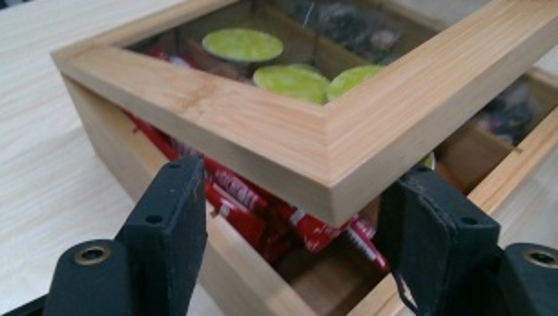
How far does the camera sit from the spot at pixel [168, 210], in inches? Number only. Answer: 2.9
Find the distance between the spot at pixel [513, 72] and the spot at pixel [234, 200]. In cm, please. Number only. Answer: 12.2
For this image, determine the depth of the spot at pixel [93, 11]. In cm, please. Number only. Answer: 44.1
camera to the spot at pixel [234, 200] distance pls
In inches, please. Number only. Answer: 7.4
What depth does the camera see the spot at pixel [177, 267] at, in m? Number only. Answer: 0.074
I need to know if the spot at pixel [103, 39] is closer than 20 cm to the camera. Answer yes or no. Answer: no
